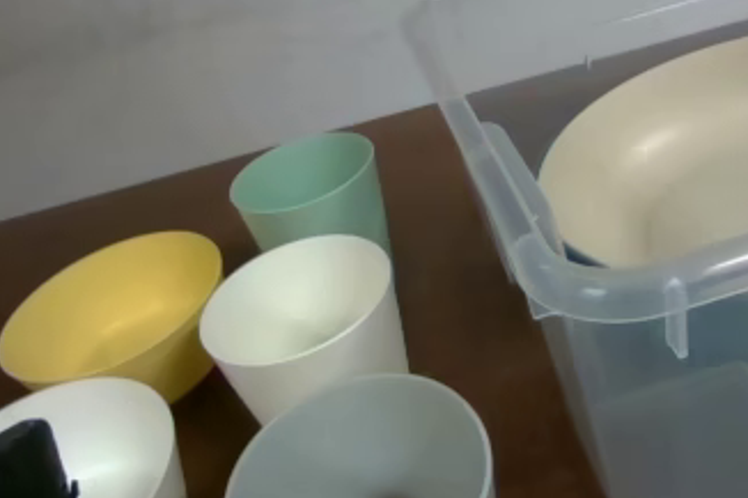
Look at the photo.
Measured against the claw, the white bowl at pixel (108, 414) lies left.
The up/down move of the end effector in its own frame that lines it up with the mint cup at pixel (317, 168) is 9.1 cm down.
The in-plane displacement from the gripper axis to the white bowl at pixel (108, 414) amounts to 14.1 cm left and 15.8 cm down.
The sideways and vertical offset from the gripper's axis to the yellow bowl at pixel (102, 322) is 19.0 cm left and 18.3 cm down.
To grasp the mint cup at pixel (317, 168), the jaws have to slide left.
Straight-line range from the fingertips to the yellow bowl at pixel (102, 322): 38.6 cm.
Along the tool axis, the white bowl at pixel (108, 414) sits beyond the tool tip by 18.0 cm.
